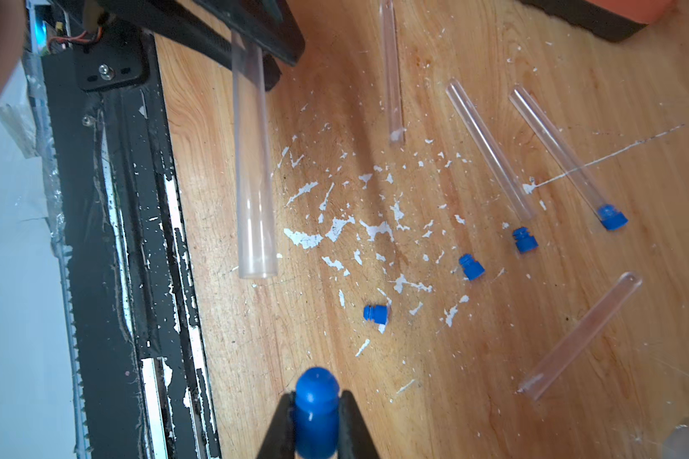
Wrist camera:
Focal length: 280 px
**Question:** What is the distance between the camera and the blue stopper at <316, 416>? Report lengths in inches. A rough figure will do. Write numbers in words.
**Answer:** Three inches.

